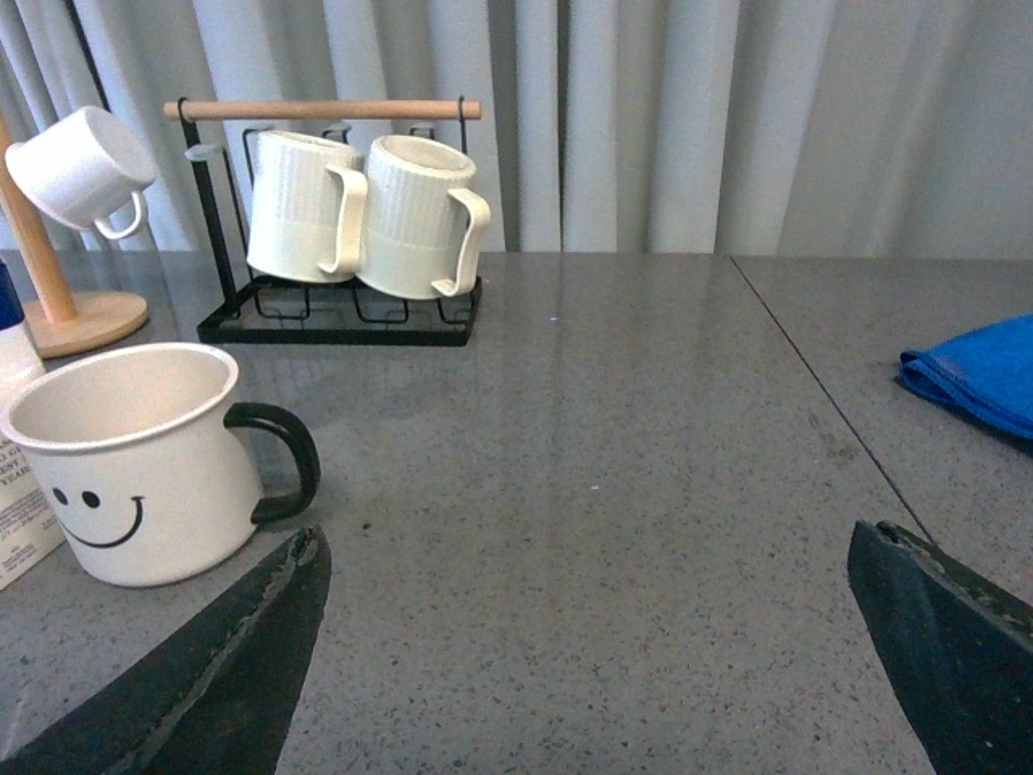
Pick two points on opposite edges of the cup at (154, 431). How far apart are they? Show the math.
True size ≈ 11.4 cm
Opposite edges: (108, 352), (229, 556)
Size in pixels = √((229 - 108)² + (556 - 352)²) = 237 px
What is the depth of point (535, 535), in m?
0.317
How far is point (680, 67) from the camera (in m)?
0.603
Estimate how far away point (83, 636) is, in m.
0.266
